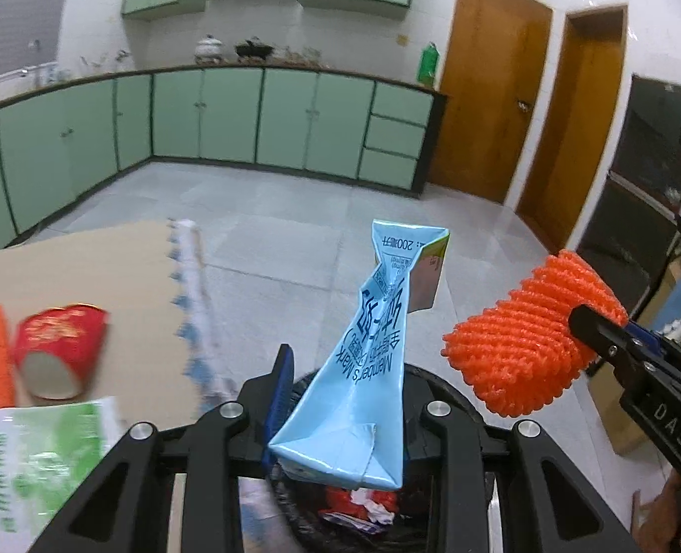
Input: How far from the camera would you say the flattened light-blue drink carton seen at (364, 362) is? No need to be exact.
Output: 0.1 m.
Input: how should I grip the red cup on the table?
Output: gently, so it isn't crushed
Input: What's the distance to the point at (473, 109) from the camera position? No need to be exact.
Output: 2.1 m.
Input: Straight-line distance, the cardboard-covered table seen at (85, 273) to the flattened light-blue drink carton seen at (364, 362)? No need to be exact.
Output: 0.3 m.
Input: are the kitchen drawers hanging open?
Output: no, they're shut
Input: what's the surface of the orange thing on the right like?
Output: It's covered in rows of small rounded bumps.
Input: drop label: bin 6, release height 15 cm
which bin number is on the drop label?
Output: The label says bin 6.
